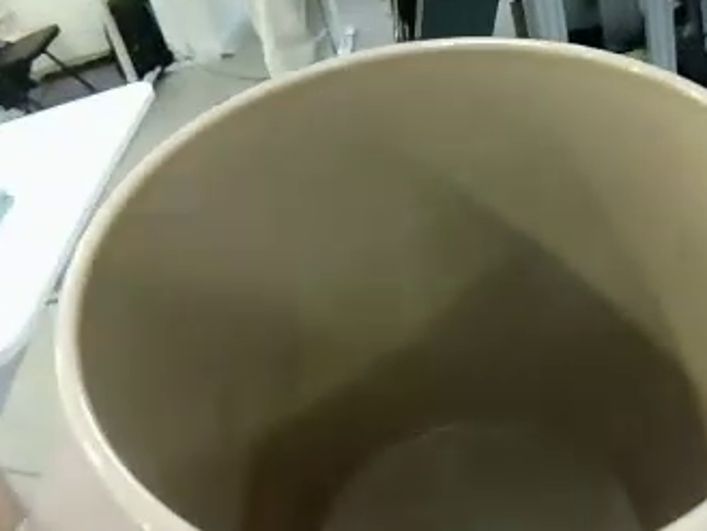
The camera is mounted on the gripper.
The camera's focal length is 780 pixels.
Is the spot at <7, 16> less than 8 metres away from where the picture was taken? Yes.
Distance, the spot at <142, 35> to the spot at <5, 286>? Roughly 3.01 metres.
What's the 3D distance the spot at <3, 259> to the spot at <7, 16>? 3.20 metres or so.
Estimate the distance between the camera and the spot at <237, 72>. Close to 3.31 metres.
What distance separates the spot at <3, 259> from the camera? I'd say 0.86 metres.
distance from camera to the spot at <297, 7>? Approximately 2.30 metres.
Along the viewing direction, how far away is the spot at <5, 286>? Its depth is about 0.82 metres.
